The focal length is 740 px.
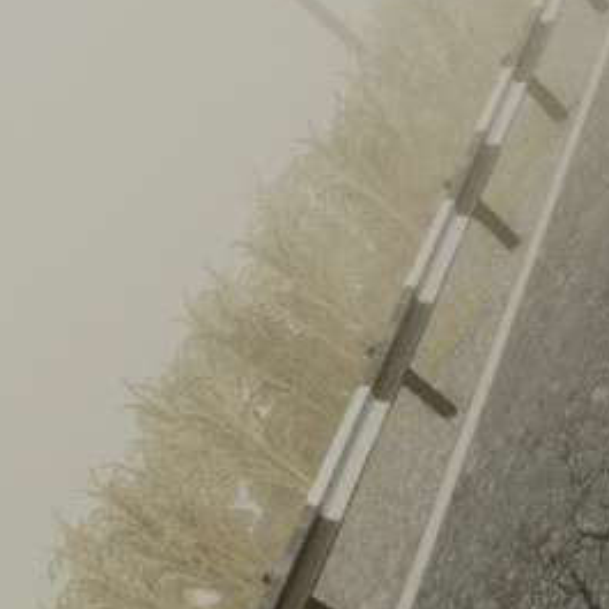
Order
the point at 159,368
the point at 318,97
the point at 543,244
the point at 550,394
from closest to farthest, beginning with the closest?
the point at 550,394
the point at 543,244
the point at 159,368
the point at 318,97

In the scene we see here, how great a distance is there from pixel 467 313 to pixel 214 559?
3.26 m

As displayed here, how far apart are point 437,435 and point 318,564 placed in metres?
1.87

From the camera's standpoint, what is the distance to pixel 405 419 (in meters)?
6.70

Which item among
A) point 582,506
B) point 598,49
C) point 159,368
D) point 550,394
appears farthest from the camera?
point 159,368

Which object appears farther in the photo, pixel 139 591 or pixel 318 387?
pixel 318 387

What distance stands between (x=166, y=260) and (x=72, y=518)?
33.8 metres

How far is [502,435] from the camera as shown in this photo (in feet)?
16.4

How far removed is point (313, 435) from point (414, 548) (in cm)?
269

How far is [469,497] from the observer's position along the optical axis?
4.80m

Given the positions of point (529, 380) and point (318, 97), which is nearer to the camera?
point (529, 380)

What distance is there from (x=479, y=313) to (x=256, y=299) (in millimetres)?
6276

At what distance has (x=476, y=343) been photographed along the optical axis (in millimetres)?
6538

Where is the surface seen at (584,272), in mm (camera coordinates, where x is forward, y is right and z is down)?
(5574, 2017, -173)

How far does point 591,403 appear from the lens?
14.6 feet

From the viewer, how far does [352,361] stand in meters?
8.05

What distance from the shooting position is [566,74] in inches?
366

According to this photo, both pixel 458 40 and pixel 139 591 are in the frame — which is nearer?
pixel 139 591

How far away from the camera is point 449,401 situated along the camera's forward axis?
6.26m

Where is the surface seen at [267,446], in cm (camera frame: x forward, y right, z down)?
(680, -35, 138)

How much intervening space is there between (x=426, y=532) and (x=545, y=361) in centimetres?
143
